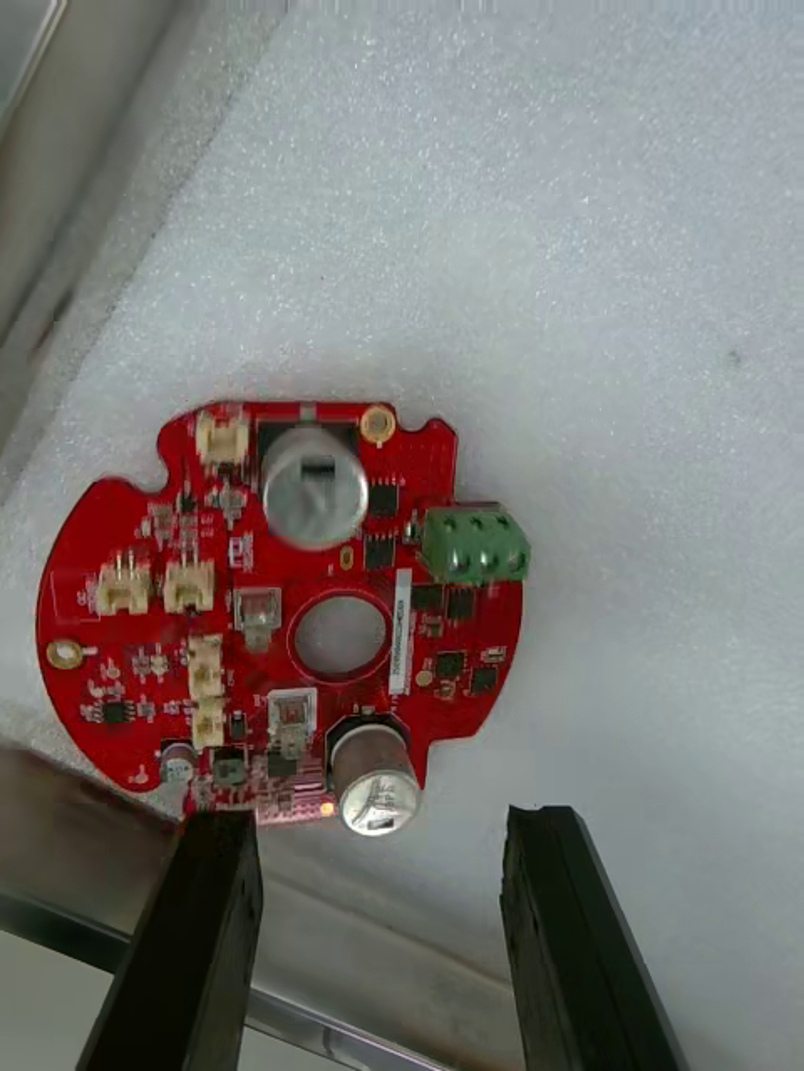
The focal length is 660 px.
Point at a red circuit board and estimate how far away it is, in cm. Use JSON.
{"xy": [143, 671], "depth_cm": 12.7}
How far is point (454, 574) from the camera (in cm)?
12.0
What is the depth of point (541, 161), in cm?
11.1
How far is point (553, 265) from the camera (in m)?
0.12
